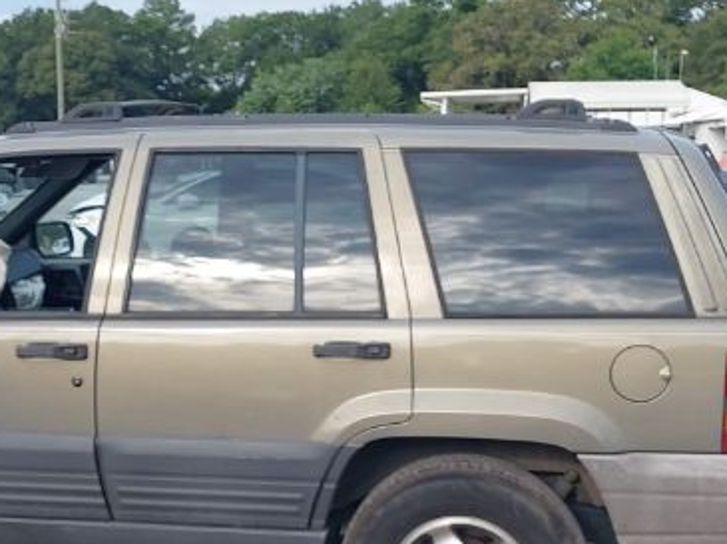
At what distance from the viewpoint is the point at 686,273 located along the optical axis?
401 centimetres

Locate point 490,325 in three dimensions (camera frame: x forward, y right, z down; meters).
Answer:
(3.99, 0.38, 0.16)

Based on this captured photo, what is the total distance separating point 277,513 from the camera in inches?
161

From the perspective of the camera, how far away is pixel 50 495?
13.7 ft

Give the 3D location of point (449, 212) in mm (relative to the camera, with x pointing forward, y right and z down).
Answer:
(4152, 264, -183)

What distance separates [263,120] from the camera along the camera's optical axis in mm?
4452

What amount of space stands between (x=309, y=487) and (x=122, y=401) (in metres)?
0.65

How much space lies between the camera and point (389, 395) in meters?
3.99

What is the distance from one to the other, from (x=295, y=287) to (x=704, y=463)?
1.34 m

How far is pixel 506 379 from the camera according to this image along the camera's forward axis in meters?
3.96

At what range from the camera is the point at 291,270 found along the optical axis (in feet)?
13.6

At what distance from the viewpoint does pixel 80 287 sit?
4.68 metres

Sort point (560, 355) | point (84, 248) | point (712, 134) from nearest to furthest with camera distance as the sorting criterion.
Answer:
point (560, 355), point (84, 248), point (712, 134)

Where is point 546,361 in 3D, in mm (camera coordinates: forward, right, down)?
(3958, 544, 269)

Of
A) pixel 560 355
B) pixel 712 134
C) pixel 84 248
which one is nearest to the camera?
pixel 560 355

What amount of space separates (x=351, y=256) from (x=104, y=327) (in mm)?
818

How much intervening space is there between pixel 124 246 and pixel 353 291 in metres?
0.77

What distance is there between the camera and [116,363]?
4103 millimetres

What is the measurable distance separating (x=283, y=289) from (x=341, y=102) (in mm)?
77509

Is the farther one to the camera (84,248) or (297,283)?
(84,248)

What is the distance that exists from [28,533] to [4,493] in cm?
16

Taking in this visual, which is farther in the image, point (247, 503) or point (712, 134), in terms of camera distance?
point (712, 134)
